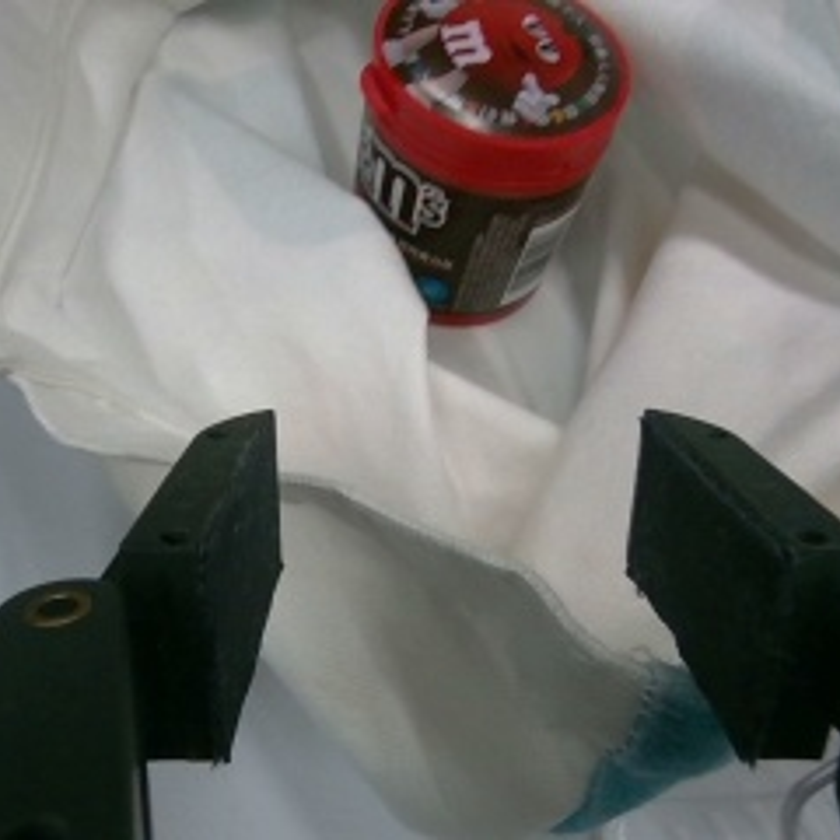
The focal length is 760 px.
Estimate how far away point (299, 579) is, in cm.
14.9
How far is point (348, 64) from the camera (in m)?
0.242
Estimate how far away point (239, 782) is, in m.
0.170
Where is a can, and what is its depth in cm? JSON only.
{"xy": [495, 78], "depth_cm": 17.6}
